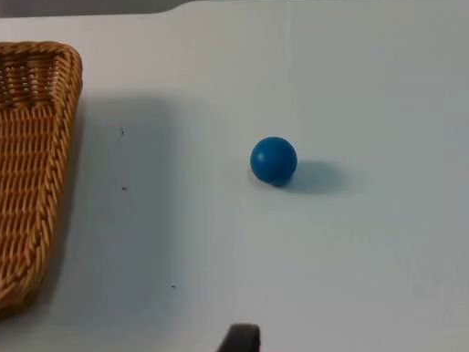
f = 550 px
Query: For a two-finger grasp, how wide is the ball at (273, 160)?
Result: Somewhere near 4.0 centimeters.
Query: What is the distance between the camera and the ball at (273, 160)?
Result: Close to 46.7 centimeters.
